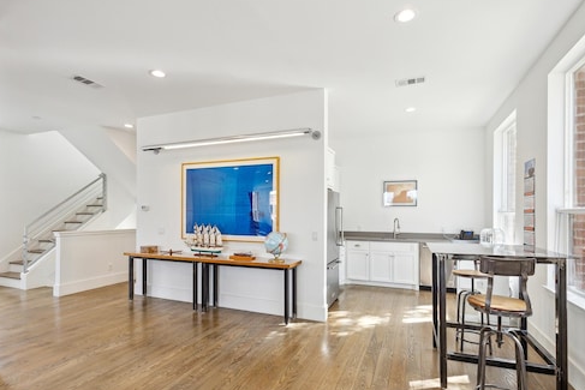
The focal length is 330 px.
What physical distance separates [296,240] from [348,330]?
1.28 m

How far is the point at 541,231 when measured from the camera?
3.14 m

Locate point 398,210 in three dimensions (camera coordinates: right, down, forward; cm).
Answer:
(206, 32, 643)

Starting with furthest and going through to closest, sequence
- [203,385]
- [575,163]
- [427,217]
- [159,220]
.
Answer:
[427,217] > [159,220] > [575,163] > [203,385]

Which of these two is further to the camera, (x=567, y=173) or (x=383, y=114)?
(x=383, y=114)

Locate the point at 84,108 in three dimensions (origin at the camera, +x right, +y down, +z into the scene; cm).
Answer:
(-314, -129, 501)

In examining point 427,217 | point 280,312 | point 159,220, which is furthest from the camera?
point 427,217

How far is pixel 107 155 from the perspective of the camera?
6.49 meters

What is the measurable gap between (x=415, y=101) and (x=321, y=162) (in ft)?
5.48

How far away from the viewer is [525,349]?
8.34 feet

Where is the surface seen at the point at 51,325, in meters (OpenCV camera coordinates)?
(-2.79, 1.52, 3.65)

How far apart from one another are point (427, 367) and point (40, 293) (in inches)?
228

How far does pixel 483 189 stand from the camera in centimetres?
594

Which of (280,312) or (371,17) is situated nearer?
(371,17)

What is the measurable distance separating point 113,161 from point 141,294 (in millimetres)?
2917

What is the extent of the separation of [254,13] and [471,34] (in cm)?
187

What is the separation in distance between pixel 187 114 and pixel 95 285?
11.1 ft

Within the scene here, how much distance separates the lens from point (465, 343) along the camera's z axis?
327 centimetres

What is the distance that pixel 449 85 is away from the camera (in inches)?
162

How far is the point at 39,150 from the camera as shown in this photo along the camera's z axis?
23.2 ft

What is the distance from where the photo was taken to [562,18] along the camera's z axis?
274 centimetres

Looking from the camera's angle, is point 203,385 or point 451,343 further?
point 451,343

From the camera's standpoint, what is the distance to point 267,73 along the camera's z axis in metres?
3.74
